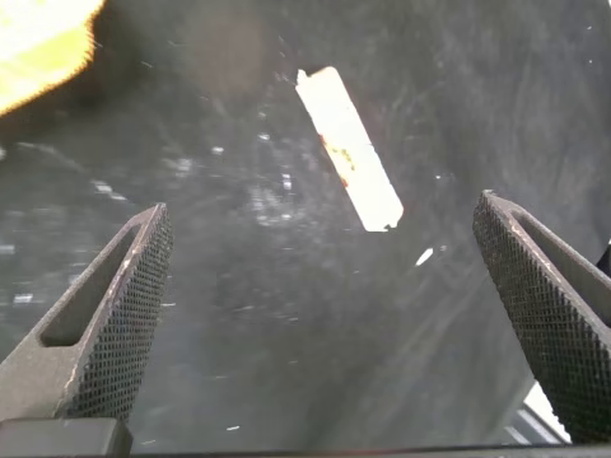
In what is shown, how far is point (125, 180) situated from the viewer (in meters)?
0.25

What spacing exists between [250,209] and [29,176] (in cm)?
13.3

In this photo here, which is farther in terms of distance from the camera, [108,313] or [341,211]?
[341,211]

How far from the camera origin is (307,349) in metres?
0.30

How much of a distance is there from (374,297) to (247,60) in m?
0.21

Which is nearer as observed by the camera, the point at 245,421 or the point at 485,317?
the point at 245,421

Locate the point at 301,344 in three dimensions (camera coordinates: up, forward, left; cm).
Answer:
(-8.4, 30.0, 0.4)

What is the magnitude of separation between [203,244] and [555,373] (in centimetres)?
21.7

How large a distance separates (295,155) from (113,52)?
0.14m

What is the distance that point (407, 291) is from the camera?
0.36 meters

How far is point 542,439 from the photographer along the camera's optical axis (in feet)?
1.43

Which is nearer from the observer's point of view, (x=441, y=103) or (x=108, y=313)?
(x=108, y=313)

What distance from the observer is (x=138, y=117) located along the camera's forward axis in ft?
0.83

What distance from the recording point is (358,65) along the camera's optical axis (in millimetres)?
344

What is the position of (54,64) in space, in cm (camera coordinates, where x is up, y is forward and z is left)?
(8.9, 21.5, 13.6)

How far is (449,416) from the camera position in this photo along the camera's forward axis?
370mm

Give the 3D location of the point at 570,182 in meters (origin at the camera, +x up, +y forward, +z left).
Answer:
(0.055, 0.492, -0.312)

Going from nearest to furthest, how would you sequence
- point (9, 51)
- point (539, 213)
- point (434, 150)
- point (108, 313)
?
point (108, 313) → point (9, 51) → point (434, 150) → point (539, 213)

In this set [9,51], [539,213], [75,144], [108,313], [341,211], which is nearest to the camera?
[108,313]

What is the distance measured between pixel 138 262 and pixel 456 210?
350mm

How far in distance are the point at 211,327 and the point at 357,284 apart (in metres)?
0.12

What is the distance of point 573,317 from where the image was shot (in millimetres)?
82

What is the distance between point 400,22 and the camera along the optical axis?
37.2 cm
